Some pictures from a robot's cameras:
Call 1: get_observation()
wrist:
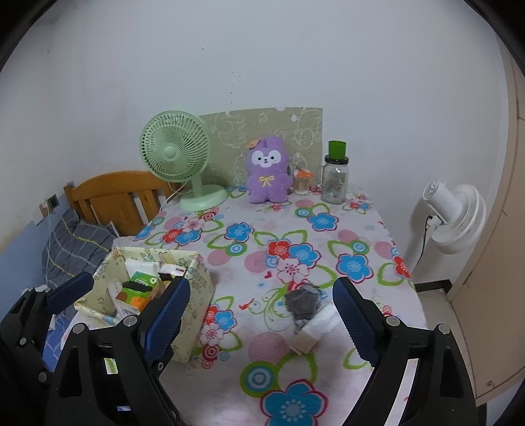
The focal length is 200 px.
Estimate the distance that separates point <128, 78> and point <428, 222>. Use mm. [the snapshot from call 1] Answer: about 1302 mm
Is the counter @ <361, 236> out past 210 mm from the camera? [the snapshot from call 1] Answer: yes
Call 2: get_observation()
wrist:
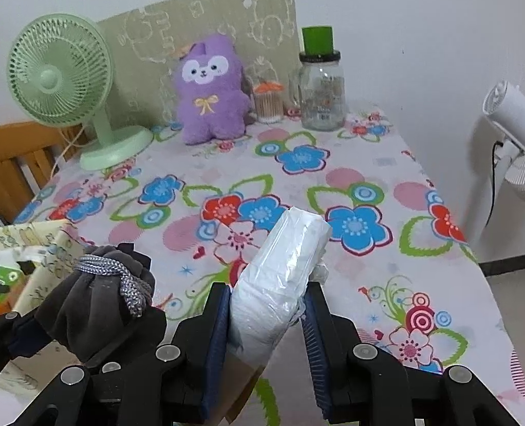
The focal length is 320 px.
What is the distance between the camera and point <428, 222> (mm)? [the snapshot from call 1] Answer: about 555 mm
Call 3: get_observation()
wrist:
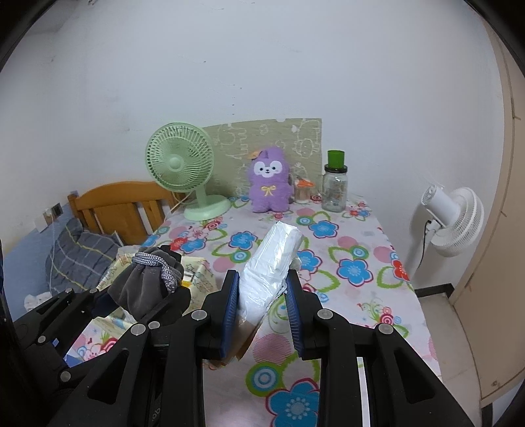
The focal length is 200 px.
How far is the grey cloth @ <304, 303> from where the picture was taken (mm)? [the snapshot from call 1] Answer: about 282 mm
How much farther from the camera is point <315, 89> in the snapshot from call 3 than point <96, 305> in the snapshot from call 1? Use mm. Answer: 300 mm
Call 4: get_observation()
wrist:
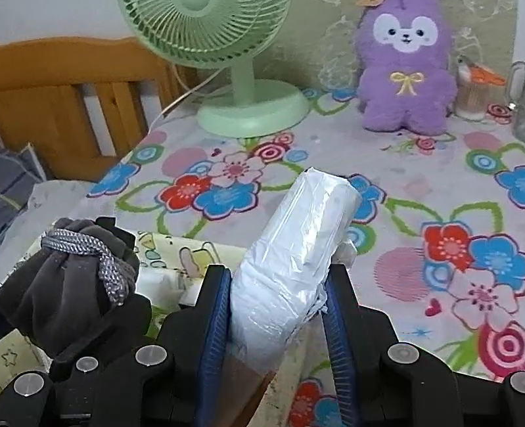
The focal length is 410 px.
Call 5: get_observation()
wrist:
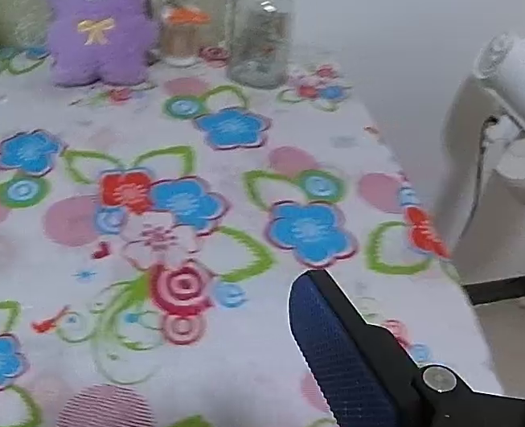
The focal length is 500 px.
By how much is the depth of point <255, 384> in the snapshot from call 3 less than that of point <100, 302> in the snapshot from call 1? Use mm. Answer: 40 mm
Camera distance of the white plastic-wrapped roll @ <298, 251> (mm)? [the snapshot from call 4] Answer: about 116 mm
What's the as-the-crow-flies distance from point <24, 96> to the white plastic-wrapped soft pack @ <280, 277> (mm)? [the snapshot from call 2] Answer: about 590 mm
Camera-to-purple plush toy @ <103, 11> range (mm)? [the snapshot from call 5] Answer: about 541 mm
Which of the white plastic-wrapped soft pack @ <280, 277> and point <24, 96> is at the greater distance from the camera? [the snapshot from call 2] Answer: point <24, 96>
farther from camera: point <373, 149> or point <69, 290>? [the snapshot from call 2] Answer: point <373, 149>
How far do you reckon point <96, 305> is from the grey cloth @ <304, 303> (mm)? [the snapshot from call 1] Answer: about 356 mm
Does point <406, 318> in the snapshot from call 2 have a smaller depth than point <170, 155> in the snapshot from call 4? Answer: yes
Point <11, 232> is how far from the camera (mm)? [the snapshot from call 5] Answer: about 373 mm
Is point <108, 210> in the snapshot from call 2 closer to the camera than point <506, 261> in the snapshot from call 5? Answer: yes
